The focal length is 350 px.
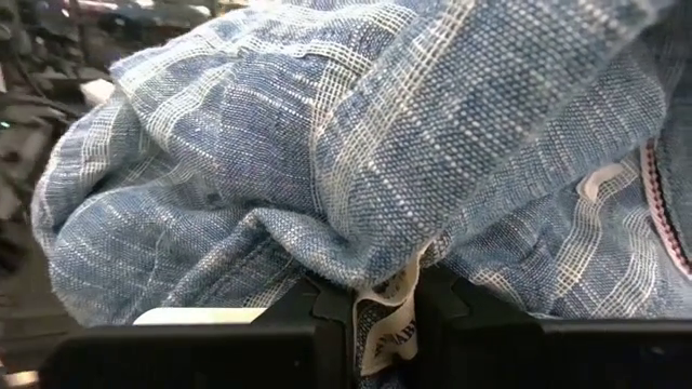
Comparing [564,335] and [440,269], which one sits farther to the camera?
[440,269]

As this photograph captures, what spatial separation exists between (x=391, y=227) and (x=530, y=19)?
43mm

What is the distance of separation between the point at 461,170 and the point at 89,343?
0.059m

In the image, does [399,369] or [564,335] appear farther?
[399,369]

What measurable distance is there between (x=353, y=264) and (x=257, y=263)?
1.30 inches

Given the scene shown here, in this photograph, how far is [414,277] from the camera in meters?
0.075

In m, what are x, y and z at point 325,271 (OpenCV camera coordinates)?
(-0.004, 0.016, 0.074)

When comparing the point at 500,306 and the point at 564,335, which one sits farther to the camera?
the point at 500,306

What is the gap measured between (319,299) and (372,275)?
12 millimetres

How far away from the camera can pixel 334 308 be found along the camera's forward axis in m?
0.063

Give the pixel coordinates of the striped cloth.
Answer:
[357,139]

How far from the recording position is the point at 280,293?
9.3cm

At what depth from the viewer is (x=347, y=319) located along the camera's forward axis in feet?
0.202

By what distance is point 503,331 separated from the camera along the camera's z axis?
4.4cm

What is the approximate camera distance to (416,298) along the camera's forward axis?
0.242 feet

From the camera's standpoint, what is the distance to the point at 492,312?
2.38 inches

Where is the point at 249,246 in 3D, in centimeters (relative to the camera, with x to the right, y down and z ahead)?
(-2.5, 1.4, 9.3)

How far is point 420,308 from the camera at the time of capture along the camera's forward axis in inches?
2.89
